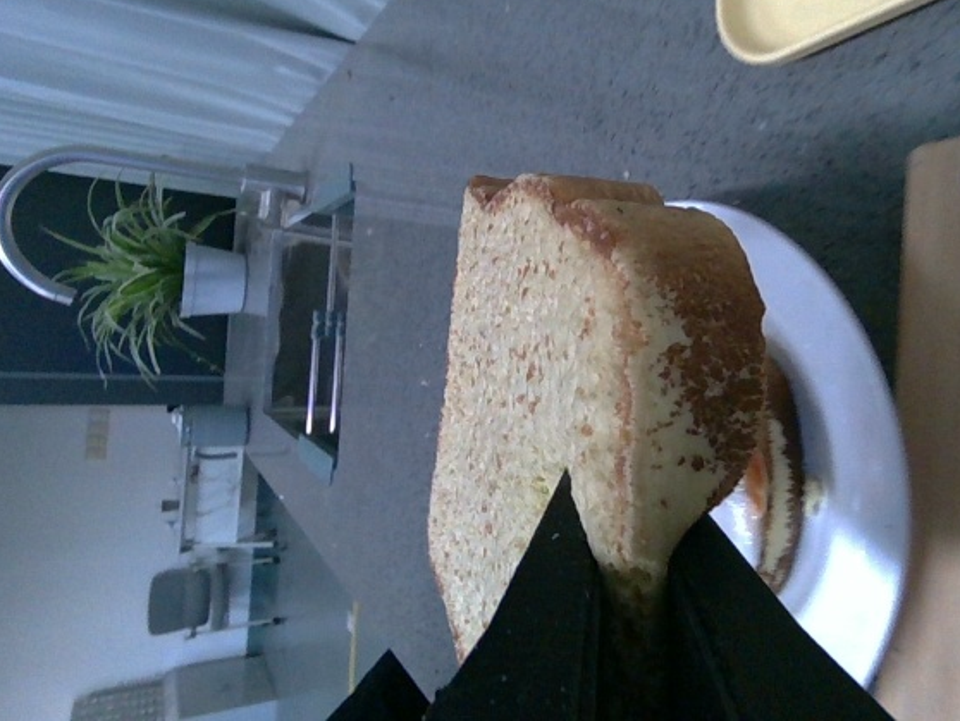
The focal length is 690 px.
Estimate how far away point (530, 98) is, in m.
0.44
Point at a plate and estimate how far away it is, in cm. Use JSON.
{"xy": [850, 446], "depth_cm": 19.2}
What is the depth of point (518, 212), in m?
0.13
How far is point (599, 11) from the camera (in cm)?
37.5
